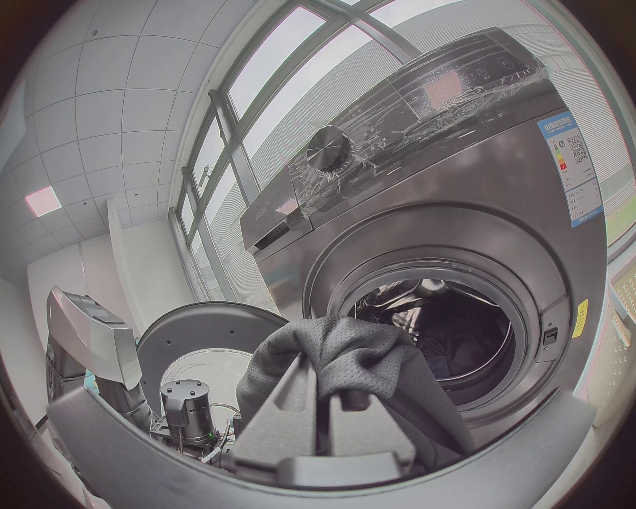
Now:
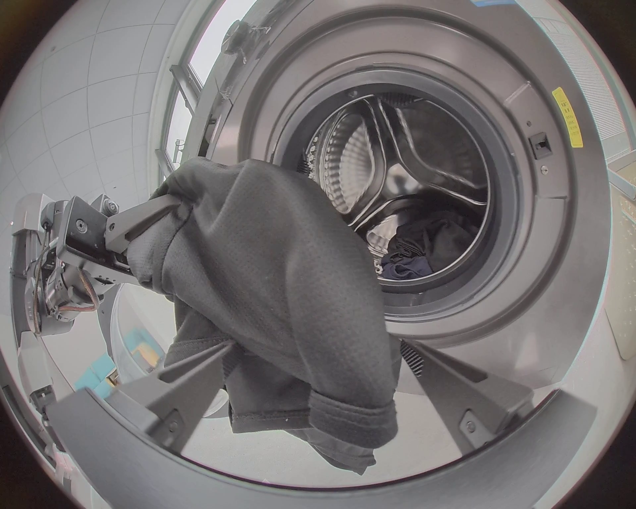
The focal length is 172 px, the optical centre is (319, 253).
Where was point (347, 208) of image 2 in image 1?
[379, 292]
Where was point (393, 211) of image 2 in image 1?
[422, 304]
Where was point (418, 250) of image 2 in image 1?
[440, 350]
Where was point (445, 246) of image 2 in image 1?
[464, 355]
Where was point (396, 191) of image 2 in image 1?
[427, 289]
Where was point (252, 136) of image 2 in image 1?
[330, 266]
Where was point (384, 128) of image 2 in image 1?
hidden
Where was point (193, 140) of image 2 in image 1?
[251, 226]
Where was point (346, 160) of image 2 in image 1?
hidden
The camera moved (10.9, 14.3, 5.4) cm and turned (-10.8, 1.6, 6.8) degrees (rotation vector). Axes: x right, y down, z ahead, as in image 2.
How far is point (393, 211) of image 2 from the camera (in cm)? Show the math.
In image 1: (422, 304)
Lens distortion: too large to triangulate
Depth by eye ≈ 44.0 cm
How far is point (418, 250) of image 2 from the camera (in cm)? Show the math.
In image 1: (440, 350)
Lens distortion: too large to triangulate
Depth by eye ≈ 32.4 cm
